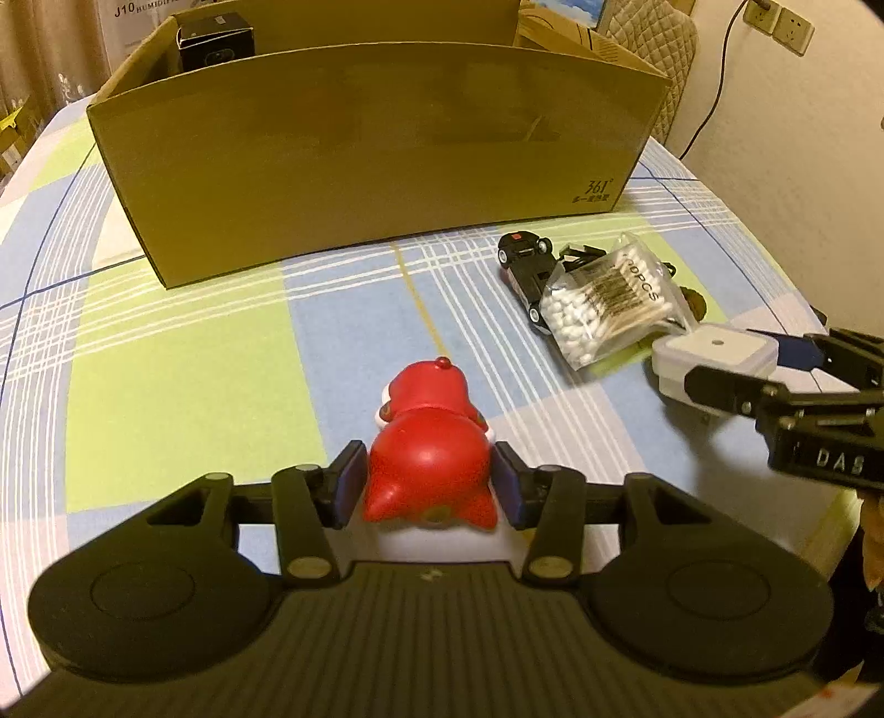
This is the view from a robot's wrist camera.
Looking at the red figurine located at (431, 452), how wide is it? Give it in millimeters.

39

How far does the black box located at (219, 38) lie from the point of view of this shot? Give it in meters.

0.156

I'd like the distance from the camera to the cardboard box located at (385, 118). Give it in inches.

6.9

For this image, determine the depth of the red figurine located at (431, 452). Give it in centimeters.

12.9

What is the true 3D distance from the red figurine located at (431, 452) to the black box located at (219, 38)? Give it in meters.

0.238

